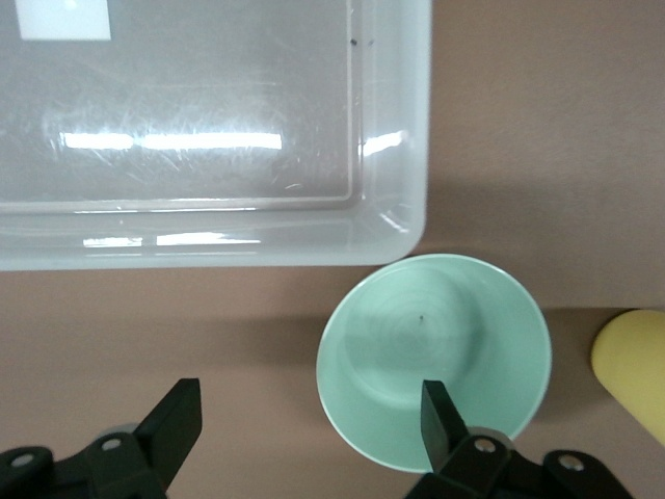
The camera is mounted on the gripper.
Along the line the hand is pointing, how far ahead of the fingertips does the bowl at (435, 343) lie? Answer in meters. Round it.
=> 0.08 meters along the approach axis.
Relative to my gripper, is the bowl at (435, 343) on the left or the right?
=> The bowl at (435, 343)? right.
